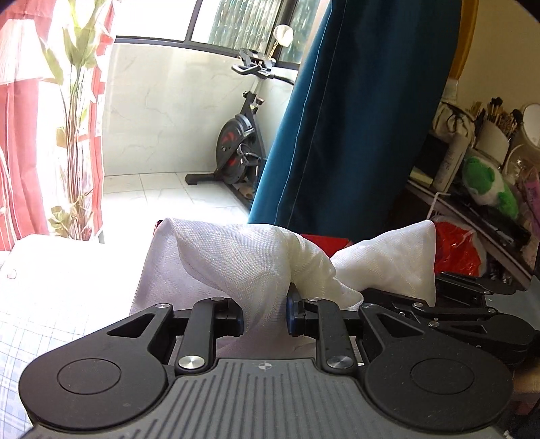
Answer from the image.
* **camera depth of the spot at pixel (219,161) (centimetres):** 181.8
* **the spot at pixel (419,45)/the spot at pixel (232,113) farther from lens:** spot at pixel (232,113)
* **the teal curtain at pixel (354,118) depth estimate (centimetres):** 39.8
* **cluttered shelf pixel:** (473,209)
